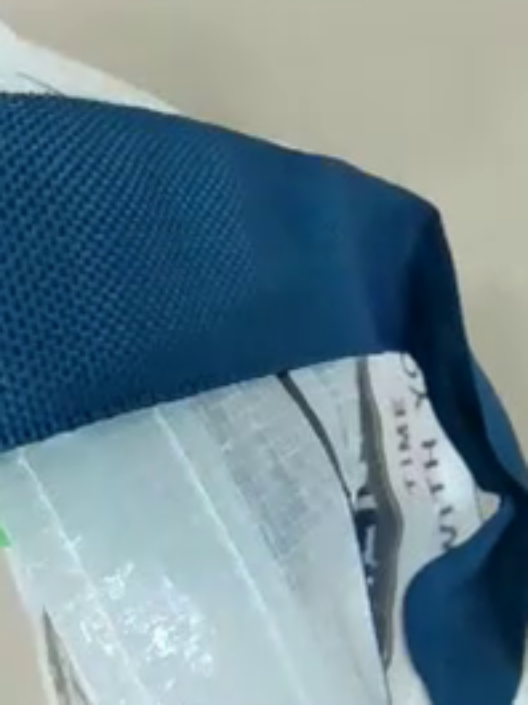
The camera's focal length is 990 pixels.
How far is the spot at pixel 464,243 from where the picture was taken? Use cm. 38.7
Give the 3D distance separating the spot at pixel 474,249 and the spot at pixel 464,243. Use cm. 0.5
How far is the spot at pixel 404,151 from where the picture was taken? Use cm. 39.2
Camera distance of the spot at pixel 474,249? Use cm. 38.6
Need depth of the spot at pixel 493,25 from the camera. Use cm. 39.2
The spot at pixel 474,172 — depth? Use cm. 38.9
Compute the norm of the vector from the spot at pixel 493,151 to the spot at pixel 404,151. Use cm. 3.6
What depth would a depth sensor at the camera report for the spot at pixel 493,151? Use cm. 38.9
